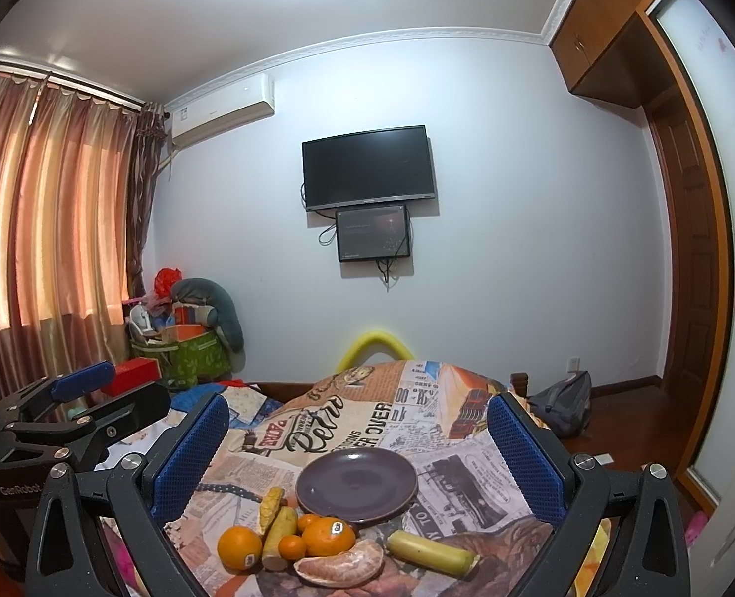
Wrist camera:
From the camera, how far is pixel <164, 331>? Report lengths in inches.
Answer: approximately 59.8 inches
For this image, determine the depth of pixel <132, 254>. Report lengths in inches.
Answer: approximately 67.8 inches
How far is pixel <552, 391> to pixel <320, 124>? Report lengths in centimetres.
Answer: approximately 203.9 centimetres
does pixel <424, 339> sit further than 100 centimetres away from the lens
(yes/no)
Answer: yes
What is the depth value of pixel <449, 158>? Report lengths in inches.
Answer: approximately 62.4 inches
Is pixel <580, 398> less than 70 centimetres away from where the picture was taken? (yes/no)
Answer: no
